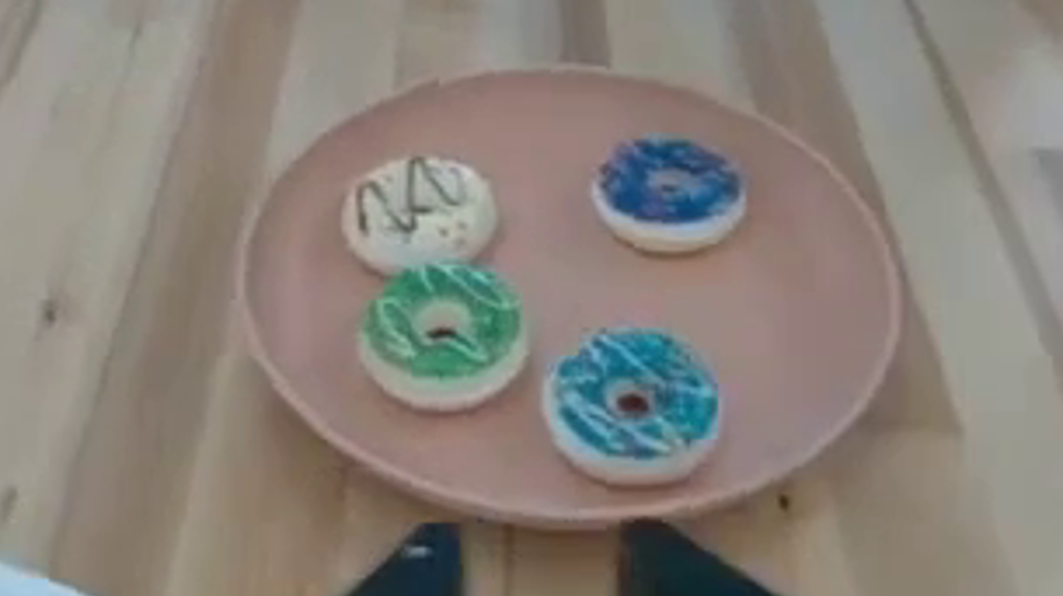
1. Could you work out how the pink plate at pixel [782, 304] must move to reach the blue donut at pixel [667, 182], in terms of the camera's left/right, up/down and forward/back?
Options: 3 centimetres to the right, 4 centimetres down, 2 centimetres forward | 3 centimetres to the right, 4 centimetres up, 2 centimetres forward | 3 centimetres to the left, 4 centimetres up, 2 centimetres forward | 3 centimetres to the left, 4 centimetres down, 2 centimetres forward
3 centimetres to the left, 4 centimetres up, 2 centimetres forward
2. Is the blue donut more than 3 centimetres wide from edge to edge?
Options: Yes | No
Yes
